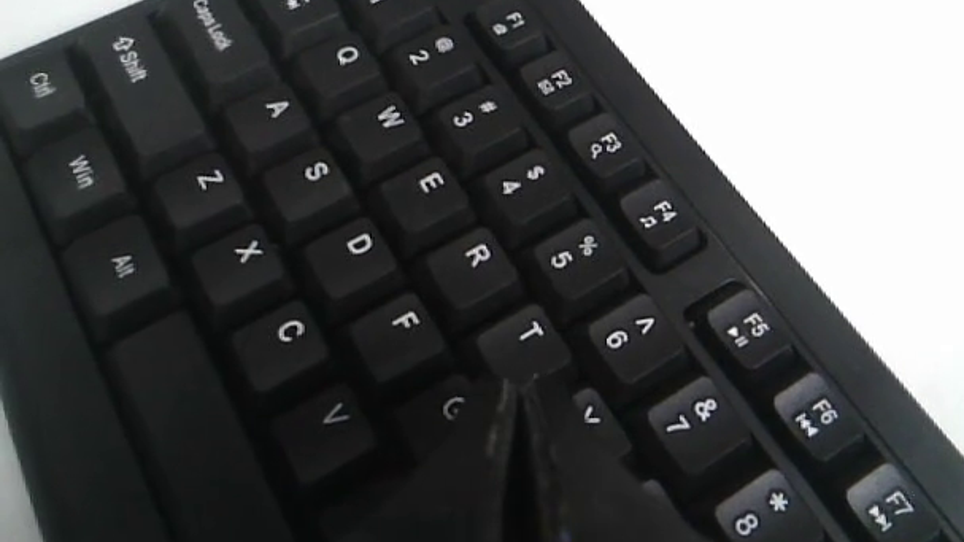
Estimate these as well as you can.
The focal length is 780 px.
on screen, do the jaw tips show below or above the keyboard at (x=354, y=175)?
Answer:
below
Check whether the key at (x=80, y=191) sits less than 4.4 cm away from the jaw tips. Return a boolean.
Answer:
false
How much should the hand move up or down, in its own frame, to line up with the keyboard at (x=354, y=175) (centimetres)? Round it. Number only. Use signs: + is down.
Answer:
-3
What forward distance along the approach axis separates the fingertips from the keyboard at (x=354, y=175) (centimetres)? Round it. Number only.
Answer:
6
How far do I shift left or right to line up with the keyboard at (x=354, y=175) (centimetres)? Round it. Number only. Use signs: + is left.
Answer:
3
